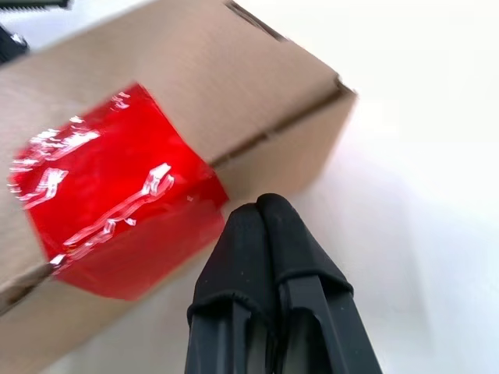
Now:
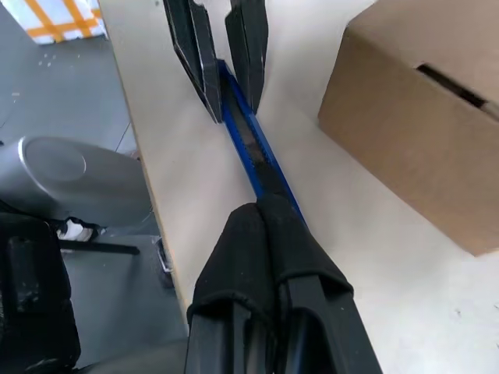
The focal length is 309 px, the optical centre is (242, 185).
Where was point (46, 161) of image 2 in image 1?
out of view
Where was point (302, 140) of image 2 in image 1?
out of view
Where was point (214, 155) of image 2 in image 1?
out of view
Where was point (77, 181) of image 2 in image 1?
out of view
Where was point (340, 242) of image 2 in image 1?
out of view
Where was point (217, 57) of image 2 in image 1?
out of view
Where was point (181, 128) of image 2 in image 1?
out of view
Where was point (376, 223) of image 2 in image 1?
out of view
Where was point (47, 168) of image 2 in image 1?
out of view
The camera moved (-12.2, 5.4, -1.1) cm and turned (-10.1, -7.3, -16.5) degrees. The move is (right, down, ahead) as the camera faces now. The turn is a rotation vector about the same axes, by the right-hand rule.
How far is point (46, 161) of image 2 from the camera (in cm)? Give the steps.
In image 1: out of view, so can't triangulate
Depth ≈ 29.0 cm
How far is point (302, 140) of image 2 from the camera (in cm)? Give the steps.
In image 1: out of view, so can't triangulate
Depth ≈ 14.9 cm
